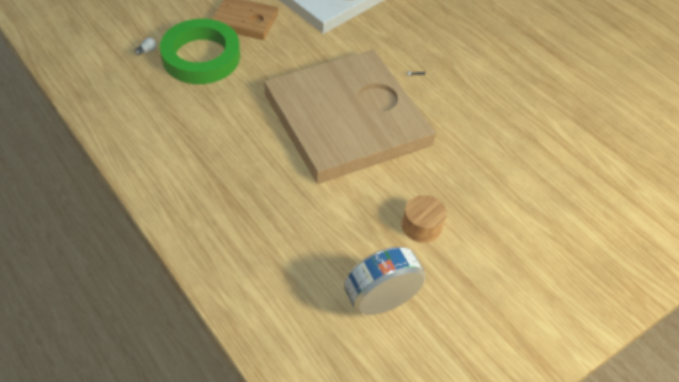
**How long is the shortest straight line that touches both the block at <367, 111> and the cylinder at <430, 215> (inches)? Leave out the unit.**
3.3

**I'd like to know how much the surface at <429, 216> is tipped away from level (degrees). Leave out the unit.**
0

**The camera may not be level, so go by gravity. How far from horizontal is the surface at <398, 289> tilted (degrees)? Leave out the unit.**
90

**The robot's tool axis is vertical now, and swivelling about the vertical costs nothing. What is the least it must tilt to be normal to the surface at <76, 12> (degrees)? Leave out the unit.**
0

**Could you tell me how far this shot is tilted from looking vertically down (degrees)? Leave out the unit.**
39

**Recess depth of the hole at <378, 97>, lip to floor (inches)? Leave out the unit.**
0.3

